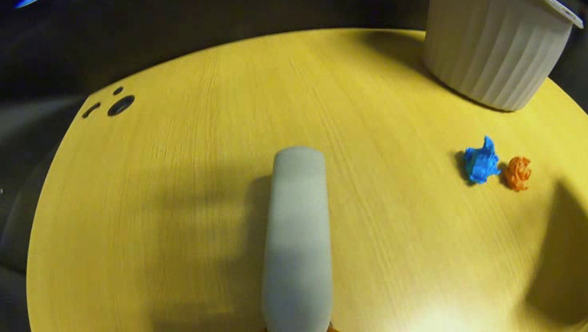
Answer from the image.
> Could you estimate how far the blue paper scrap seen at (480, 161) is from the camera? In cm, please. Reply in plain English.
Its depth is about 17.6 cm.
> The spot at (491, 148) vs the small grey broom seen at (296, 243): how much deeper into the scene is the first? In cm, please. Reply in plain English.
My estimate is 4.4 cm.
> Guess how far the yellow desktop seen at (166, 226) is from the lens. In cm, please. Reply in plain English.
Its depth is about 18.9 cm.
> Tell me the distance between the camera and the spot at (403, 175). In cm, please. Reply in plain English.
It's 20.0 cm away.
> Compared with the spot at (375, 295), is the spot at (335, 250) closer to the camera? (yes/no)
no
> What's the distance to the spot at (305, 219) from the camera position? In cm, please. Reply in plain English.
Its depth is about 13.3 cm.
> does the spot at (326, 145) exceed 13 cm in distance from the camera
(yes/no)
yes
> Any idea how far the blue paper scrap seen at (480, 161) is from the spot at (326, 145)? In cm, please. Reply in plain English.
Just about 13.8 cm.
